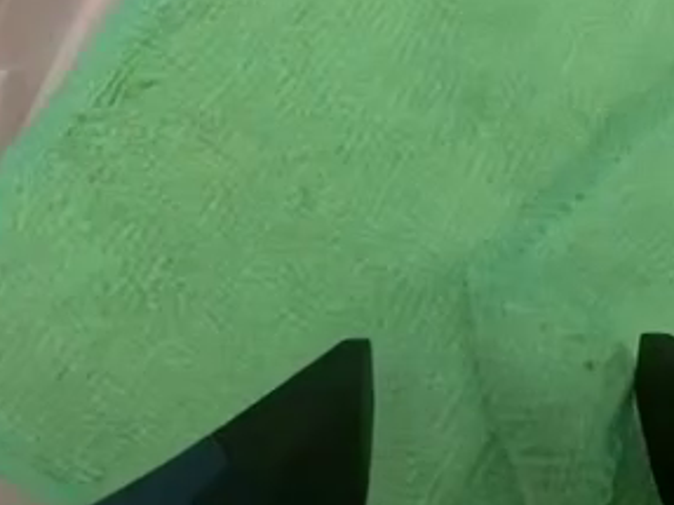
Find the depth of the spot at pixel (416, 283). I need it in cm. It's 13.5 cm away.
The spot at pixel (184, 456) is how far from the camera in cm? Estimated at 7.2 cm.
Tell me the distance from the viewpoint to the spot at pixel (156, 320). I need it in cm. It's 13.4 cm away.
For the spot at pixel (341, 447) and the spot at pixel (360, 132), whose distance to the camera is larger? The spot at pixel (360, 132) is the farther one.
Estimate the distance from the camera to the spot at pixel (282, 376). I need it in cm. It's roughly 13.2 cm from the lens.
